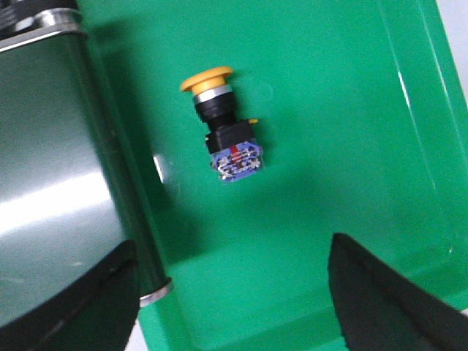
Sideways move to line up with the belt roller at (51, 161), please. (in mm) left 102 mm
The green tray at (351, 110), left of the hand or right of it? right
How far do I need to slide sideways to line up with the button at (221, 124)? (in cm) left 1.1 cm
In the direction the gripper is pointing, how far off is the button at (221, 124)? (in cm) 14.0 cm
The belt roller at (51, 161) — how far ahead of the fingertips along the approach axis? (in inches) 3.4 in
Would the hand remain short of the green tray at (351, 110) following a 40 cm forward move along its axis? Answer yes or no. no
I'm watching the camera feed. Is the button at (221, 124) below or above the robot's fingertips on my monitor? above
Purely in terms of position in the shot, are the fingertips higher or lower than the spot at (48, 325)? higher
